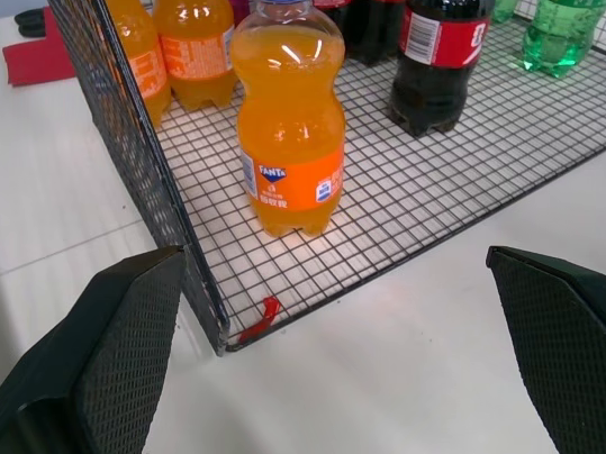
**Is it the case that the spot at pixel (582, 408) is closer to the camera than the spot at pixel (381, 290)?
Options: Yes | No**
Yes

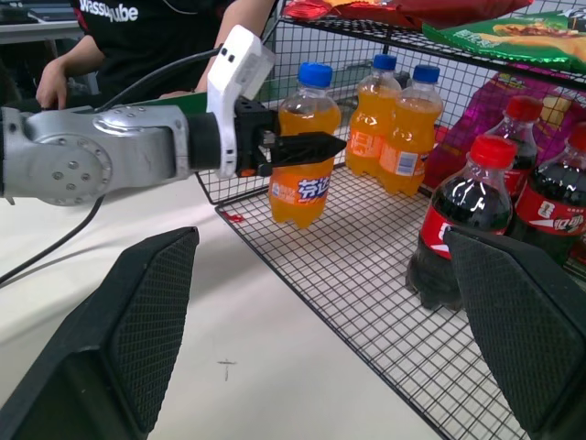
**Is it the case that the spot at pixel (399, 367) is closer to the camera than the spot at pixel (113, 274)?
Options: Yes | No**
No

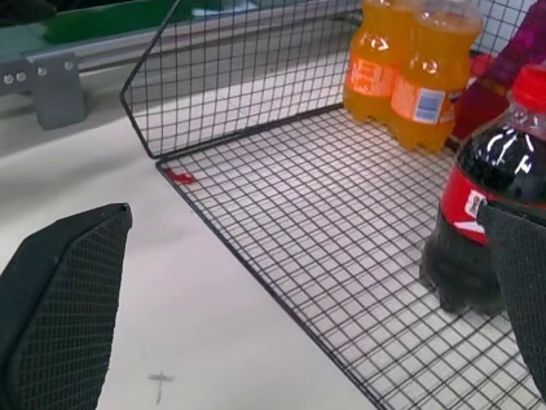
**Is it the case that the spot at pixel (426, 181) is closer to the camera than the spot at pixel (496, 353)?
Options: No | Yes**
No

